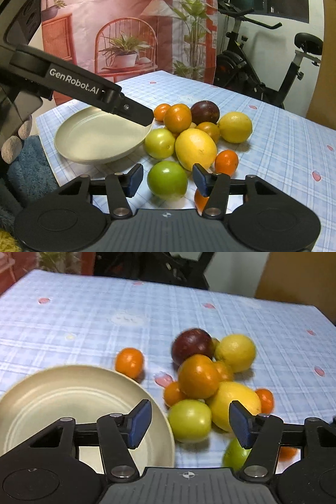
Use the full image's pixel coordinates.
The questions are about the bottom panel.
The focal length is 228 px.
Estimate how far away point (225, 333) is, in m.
0.415
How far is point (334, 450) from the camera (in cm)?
6.3
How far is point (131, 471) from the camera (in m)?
0.061
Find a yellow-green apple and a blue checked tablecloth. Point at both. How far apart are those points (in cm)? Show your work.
Yellow-green apple: pixel (189, 421), depth ≈ 20.8 cm
Blue checked tablecloth: pixel (72, 316), depth ≈ 35.5 cm
Gap across the image ≈ 23.9 cm
Depth gap = 35.5 − 20.8 = 14.7 cm
Distance = √(gap across the image² + depth gap²) = √(23.9² + 14.7²) = 28.1 cm
